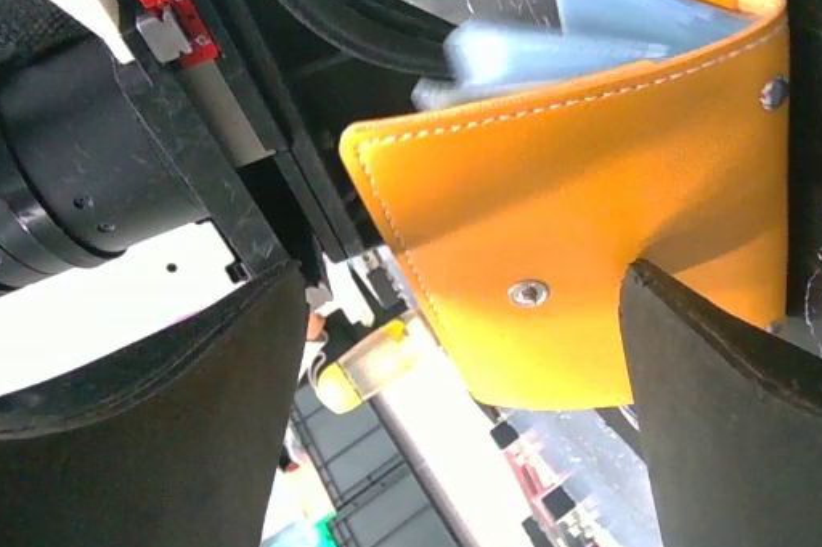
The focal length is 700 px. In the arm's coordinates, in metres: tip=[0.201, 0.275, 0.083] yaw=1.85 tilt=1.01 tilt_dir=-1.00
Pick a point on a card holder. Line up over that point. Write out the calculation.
Card holder: at (575, 177)
Going straight down, the gripper lands at: (461, 269)
Gap right in the image: about 0.005 m
Gap up in the image: about 0.029 m
Image right, in the arm's axes = (cos(yaw), sin(yaw)) = (cos(1.85), sin(1.85)) = (-0.276, 0.961)
Image up, in the arm's axes = (-sin(yaw), cos(yaw)) = (-0.961, -0.276)
Move = gap right * image right + gap up * image up = 0.005 * (-0.276, 0.961) + 0.029 * (-0.961, -0.276) = (-0.029, -0.003) m
Target = tip + move = (0.201, 0.275) + (-0.029, -0.003) = (0.172, 0.272) m
Distance to move = sqrt((-0.029)^2 + (-0.003)^2) = 0.029 m
Lined up before the move (within 0.02 m)? 0.029 >= 0.02, so no
